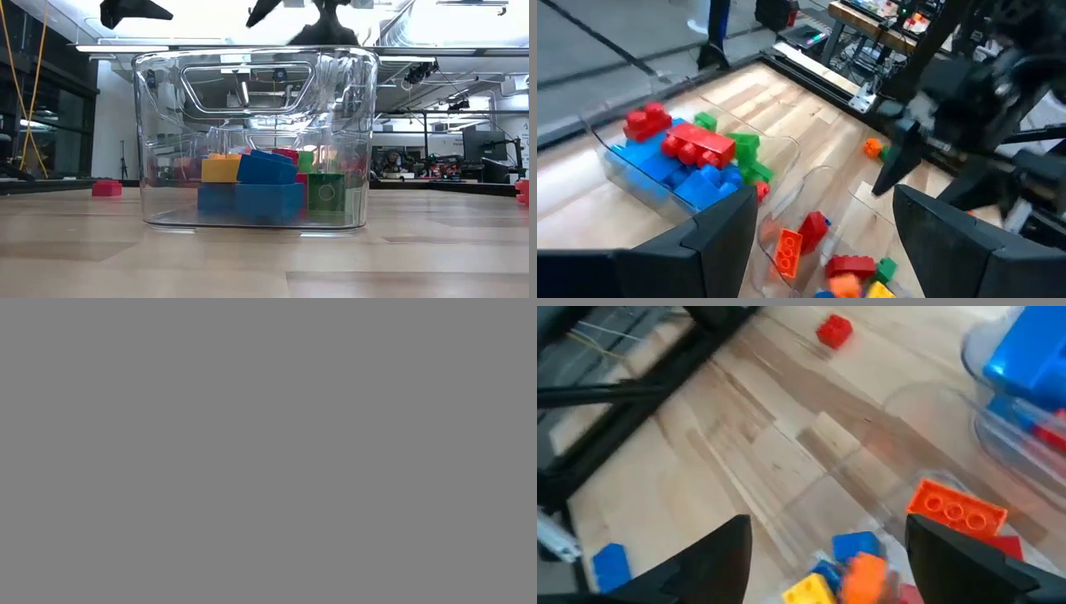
<question>Should the gripper go up or down in the onboard camera view so it's aimed squarely at the blurred small orange block at pixel (860, 575)? Reply in plain English.</question>
<answer>From the wrist cam's viewpoint, getting the tool on the blurred small orange block at pixel (860, 575) means going down.</answer>
<question>how far till the fingertips are even with the blurred small orange block at pixel (860, 575)
Answer in millimeters. Reply in plain English.</question>
<answer>Only counting the approach direction, the blurred small orange block at pixel (860, 575) is forward of the fingertip plane by 101 millimetres.</answer>
<question>Sideways, where's the blurred small orange block at pixel (860, 575) compared to the fingertips (millimeters)? Reply in plain English.</question>
<answer>The horizontal offset in the image from the tool tip to the blurred small orange block at pixel (860, 575) is 33 millimetres to the right.</answer>
